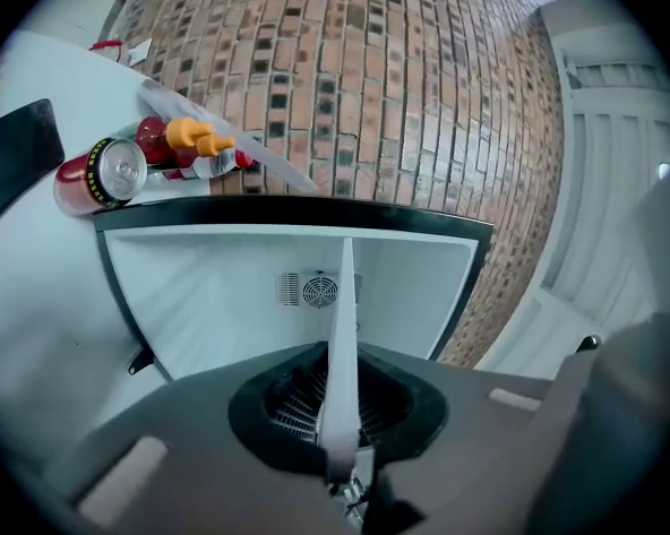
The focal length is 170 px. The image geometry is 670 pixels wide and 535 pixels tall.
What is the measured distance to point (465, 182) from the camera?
45.9 cm

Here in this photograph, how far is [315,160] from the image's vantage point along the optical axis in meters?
0.389

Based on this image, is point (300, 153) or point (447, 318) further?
point (300, 153)

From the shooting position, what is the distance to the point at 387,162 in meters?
0.412

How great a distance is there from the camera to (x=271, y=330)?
0.425 meters

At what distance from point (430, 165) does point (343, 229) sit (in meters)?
0.488

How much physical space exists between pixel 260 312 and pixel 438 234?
40.2cm

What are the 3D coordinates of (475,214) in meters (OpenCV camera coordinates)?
(0.523, -0.193, 0.516)

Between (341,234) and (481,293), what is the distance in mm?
955

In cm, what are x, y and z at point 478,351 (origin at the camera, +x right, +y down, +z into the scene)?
(110.4, 65.4, 103.1)

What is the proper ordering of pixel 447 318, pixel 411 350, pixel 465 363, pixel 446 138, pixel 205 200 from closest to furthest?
pixel 205 200
pixel 447 318
pixel 411 350
pixel 446 138
pixel 465 363

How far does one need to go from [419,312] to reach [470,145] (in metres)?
0.585

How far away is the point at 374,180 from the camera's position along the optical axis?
431 millimetres

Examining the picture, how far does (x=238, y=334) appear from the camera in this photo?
1.352ft

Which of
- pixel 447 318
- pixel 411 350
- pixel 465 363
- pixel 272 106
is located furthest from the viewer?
pixel 465 363

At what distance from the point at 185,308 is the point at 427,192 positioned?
668 mm

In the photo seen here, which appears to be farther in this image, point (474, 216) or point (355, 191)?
point (474, 216)

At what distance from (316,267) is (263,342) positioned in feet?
0.895

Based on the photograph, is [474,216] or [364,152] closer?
[364,152]

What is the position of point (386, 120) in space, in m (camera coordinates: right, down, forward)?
(0.140, -0.390, 0.358)

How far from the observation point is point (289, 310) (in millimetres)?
405

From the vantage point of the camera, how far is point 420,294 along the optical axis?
248 millimetres

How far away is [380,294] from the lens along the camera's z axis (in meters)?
0.376
